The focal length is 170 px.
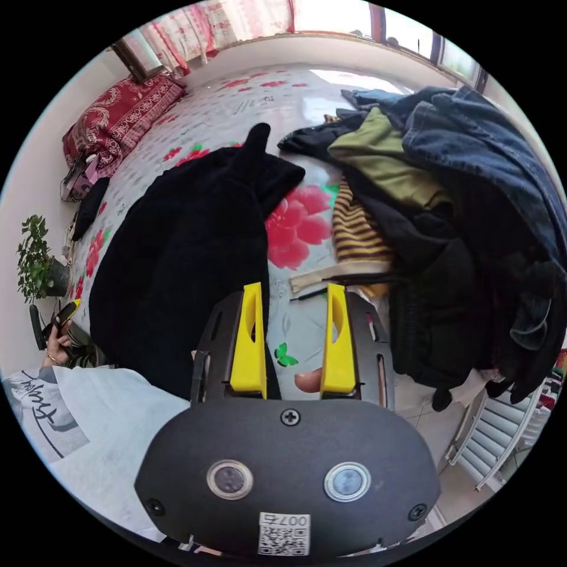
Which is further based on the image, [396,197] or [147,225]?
[147,225]

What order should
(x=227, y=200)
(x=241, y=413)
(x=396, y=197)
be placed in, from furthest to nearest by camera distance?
(x=227, y=200) > (x=396, y=197) > (x=241, y=413)

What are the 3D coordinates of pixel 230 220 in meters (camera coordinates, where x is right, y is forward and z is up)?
(-0.097, 0.273, 0.126)

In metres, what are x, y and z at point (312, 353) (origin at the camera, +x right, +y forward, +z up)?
(0.042, 0.236, -0.093)

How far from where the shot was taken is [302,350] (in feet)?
0.786

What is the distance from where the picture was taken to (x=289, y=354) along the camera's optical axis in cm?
24.1

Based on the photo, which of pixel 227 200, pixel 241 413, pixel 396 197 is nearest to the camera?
pixel 241 413

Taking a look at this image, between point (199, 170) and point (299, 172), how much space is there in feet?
0.806

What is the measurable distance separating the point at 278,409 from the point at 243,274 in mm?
234

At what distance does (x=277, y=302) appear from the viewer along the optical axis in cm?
25.9

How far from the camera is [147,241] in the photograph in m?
0.306

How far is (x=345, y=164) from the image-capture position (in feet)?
0.828

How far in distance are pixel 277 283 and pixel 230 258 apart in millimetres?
90

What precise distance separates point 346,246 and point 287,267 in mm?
99

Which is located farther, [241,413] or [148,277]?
[148,277]

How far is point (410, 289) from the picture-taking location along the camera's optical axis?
0.601ft

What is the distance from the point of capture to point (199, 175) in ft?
1.025

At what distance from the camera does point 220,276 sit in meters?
0.266

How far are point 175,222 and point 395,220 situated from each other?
1.362ft

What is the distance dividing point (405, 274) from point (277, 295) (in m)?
0.192

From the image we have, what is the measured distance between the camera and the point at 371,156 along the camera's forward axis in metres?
0.214

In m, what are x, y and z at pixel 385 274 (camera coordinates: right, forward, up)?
(0.143, 0.211, 0.024)

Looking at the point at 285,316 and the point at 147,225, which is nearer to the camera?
the point at 285,316
